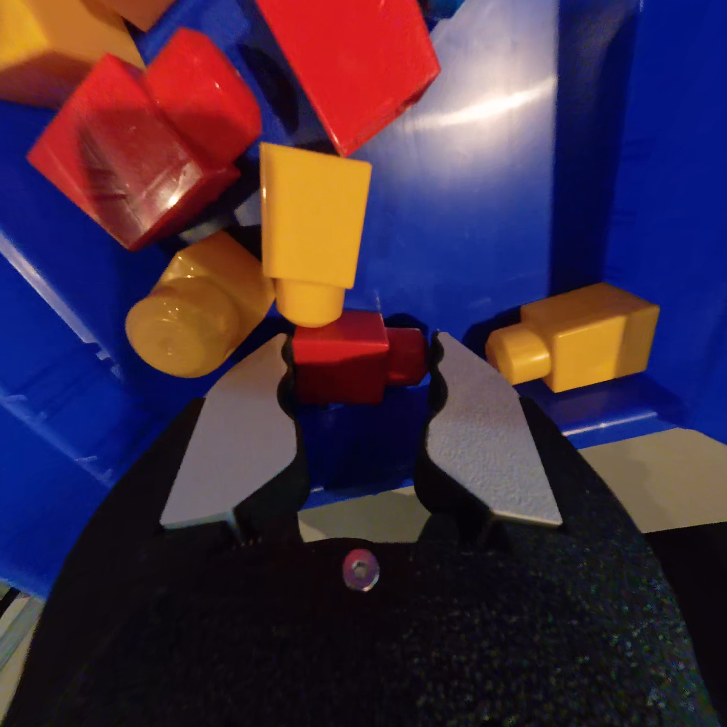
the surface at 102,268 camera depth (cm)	9.9
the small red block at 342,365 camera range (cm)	12.3
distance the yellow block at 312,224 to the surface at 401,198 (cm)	4.7
